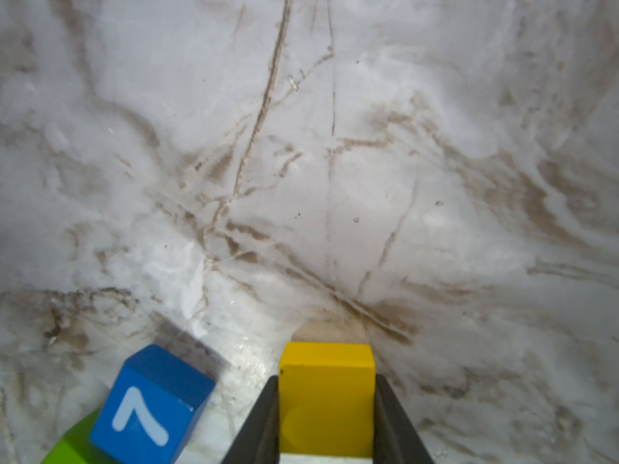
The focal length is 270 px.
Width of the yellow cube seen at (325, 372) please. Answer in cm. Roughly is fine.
Around 3 cm
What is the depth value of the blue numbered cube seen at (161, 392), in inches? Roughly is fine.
Around 4 in
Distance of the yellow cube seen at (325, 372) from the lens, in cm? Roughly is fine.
Around 8 cm
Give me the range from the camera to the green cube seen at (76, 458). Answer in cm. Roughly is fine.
Around 9 cm
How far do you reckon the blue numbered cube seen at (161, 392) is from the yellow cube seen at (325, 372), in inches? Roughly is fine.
Around 2 in
